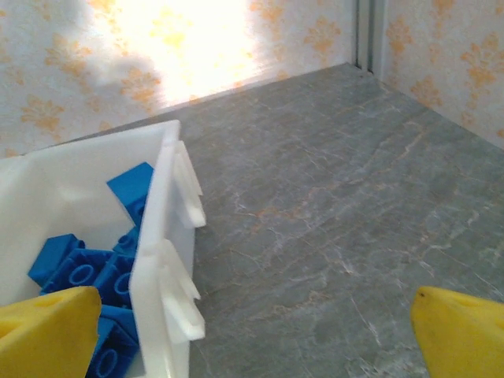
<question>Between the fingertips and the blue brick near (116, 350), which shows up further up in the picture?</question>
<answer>the fingertips</answer>
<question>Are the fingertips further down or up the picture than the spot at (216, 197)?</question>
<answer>down</answer>
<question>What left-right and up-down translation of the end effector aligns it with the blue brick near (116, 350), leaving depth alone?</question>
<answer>75 millimeters left, 77 millimeters down</answer>
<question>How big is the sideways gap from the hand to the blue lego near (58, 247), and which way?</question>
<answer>135 millimeters left</answer>
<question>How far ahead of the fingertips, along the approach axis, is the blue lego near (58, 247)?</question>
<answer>101 millimeters</answer>
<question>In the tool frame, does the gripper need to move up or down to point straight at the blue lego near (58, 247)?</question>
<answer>down</answer>
